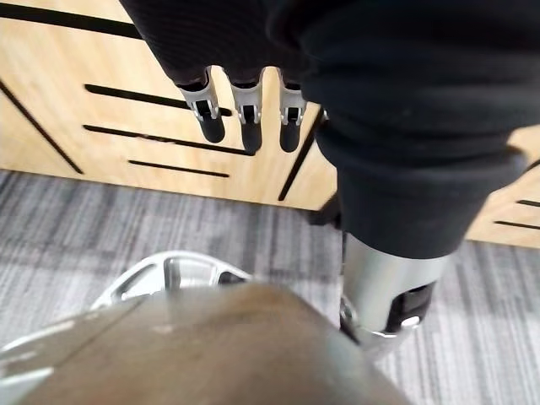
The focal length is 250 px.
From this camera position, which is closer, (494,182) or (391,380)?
(494,182)

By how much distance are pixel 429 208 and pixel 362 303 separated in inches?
2.18

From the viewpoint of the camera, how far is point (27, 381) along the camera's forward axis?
0.400 feet

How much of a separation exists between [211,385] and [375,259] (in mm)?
79

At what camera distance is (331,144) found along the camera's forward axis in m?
0.078

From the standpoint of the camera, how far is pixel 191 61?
8.6 cm

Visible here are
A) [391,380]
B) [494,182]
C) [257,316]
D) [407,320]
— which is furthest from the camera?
[391,380]

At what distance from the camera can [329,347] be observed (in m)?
0.126

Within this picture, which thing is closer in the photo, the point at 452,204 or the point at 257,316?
the point at 452,204

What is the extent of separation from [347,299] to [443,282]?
2.806 feet

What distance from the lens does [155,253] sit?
0.656m

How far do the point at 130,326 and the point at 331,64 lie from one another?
0.164 metres

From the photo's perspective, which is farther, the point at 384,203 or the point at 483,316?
the point at 483,316

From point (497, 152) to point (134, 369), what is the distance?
15.0 centimetres

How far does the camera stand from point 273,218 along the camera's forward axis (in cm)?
74.6

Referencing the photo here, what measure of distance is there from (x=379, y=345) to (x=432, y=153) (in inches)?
4.02

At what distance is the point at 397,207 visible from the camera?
0.073 meters

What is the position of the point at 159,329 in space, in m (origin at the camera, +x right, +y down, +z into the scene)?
(-0.064, 0.065, 0.139)

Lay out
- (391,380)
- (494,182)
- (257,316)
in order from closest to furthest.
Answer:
1. (494,182)
2. (257,316)
3. (391,380)

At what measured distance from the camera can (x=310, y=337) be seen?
12.9 centimetres

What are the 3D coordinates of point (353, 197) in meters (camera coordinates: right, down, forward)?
(0.024, -0.004, 0.082)

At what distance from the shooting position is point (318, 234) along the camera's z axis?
2.468ft

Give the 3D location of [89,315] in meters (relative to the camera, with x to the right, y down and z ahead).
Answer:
(-0.124, 0.070, 0.169)
